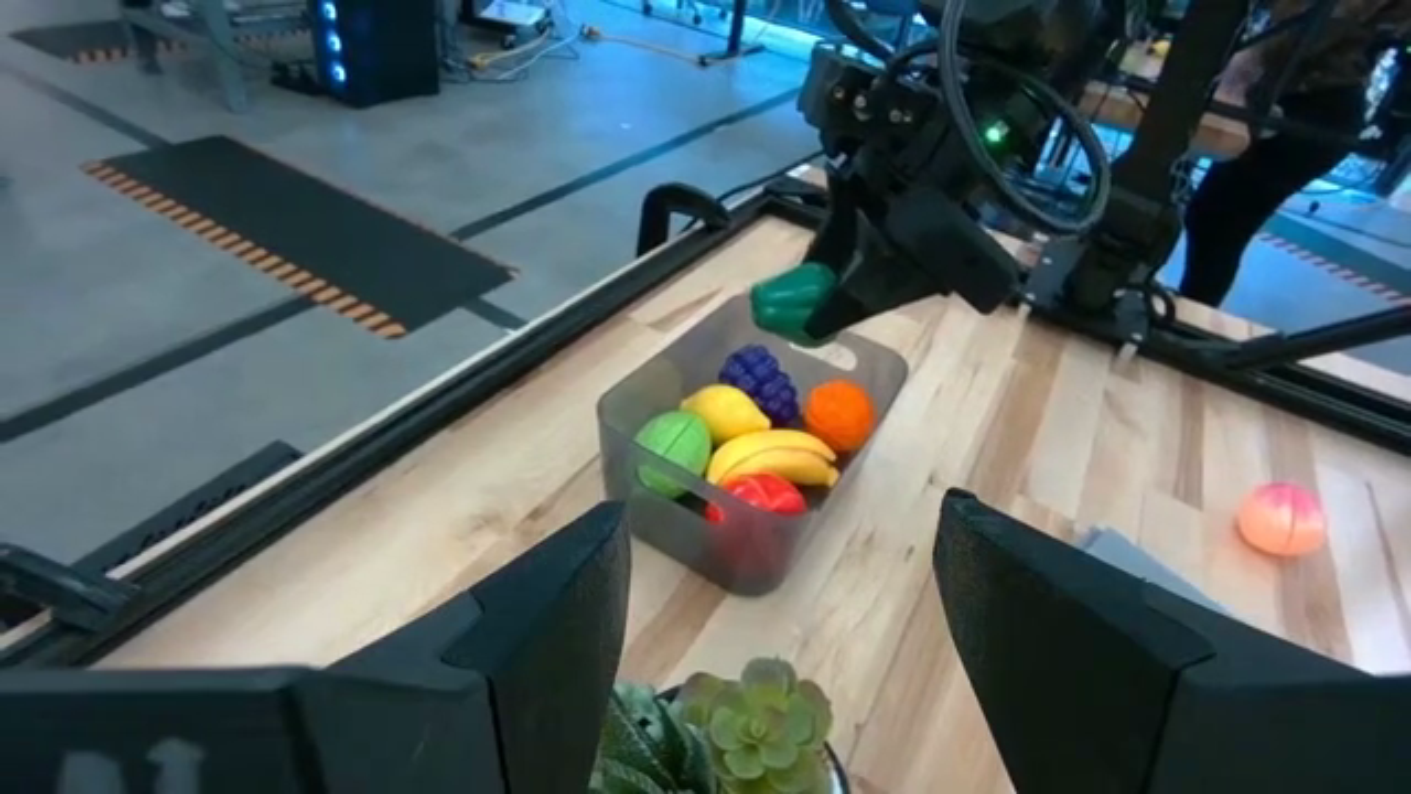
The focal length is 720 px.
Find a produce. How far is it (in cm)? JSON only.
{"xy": [717, 404], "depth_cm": 49.2}
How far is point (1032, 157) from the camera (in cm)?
35.2
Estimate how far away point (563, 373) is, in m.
0.557
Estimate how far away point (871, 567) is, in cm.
45.4
